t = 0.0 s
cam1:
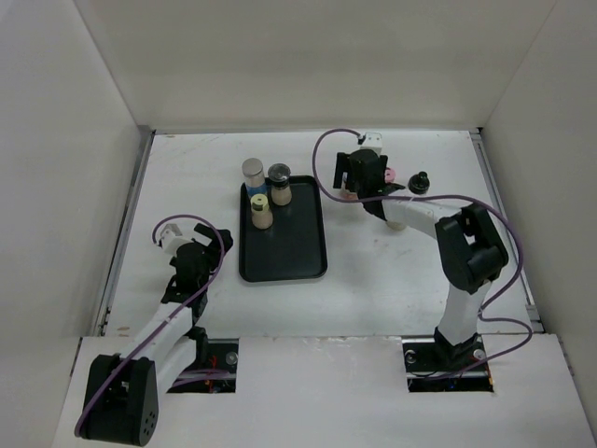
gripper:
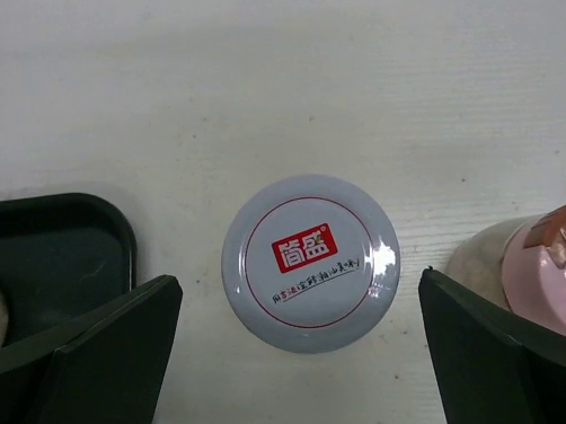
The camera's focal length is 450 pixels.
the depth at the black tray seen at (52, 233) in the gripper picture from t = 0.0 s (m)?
0.272 m from the camera.
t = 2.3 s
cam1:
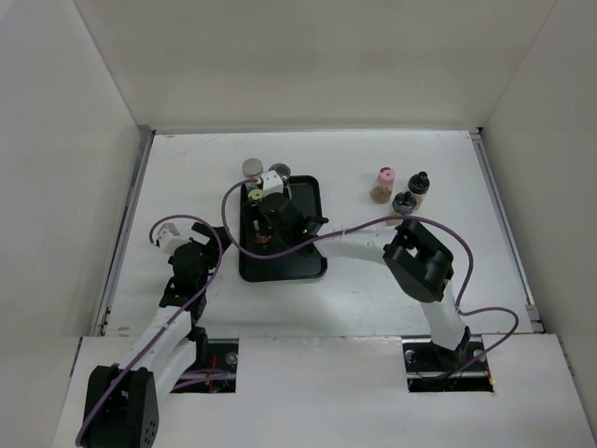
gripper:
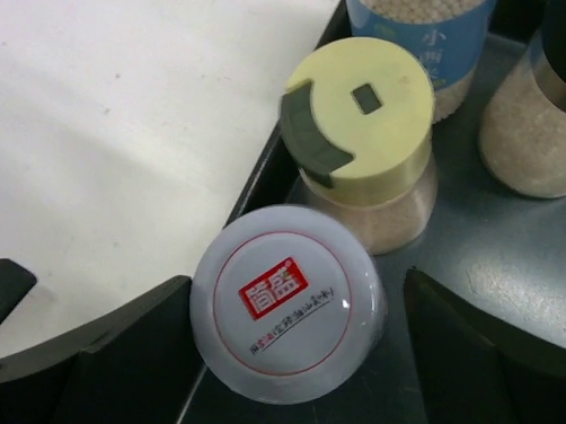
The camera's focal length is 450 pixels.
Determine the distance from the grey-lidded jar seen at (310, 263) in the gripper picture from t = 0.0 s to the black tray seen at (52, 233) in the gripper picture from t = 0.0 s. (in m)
That's roughly 0.191 m.
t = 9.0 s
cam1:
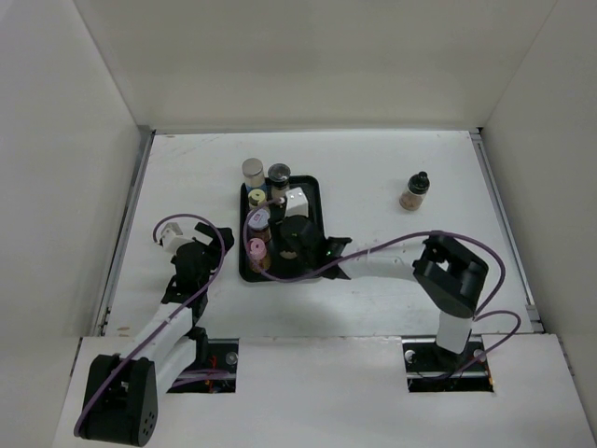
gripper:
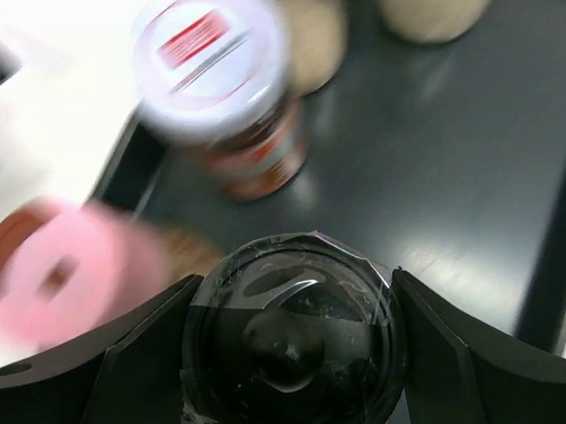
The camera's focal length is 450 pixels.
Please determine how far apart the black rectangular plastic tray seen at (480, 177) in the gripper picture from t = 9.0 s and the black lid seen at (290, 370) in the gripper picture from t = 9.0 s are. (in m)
I'd say 0.171 m.
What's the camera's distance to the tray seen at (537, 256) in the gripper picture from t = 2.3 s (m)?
Looks like 0.206 m.
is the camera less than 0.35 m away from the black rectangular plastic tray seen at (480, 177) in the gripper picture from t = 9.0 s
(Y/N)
Y
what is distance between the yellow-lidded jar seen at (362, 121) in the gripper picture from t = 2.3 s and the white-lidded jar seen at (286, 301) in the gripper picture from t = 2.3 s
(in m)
About 0.059 m apart.
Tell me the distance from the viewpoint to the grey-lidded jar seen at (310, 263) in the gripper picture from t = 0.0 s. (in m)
It's about 0.148 m away.
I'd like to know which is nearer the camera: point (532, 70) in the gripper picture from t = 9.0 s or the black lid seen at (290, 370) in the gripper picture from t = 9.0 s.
The black lid seen at (290, 370) in the gripper picture from t = 9.0 s, it seems.
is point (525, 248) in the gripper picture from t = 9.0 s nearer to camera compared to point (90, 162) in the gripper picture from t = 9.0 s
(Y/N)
Y
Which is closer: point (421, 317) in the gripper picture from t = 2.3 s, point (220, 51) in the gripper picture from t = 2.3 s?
Point (421, 317) in the gripper picture from t = 2.3 s, it seems.
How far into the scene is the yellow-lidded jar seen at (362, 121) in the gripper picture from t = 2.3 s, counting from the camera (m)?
Roughly 0.131 m from the viewpoint.
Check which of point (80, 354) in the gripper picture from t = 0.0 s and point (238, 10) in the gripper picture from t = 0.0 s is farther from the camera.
Point (238, 10) in the gripper picture from t = 0.0 s, I'd say.
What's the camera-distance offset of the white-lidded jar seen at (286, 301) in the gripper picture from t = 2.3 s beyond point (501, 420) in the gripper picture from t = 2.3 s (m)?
By about 0.066 m.
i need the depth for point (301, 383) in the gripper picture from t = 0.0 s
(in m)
Somewhere near 0.230 m.
